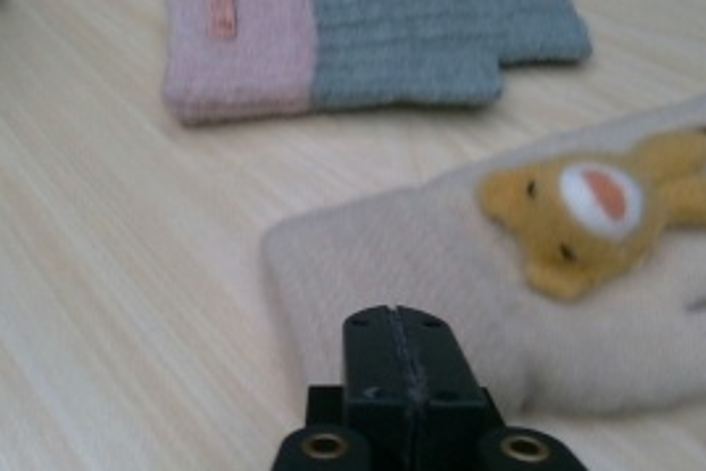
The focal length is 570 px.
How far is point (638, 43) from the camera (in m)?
0.219
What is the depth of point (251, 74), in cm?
19.5
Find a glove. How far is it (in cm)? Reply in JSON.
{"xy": [275, 53], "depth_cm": 20.1}
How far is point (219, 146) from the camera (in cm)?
20.0
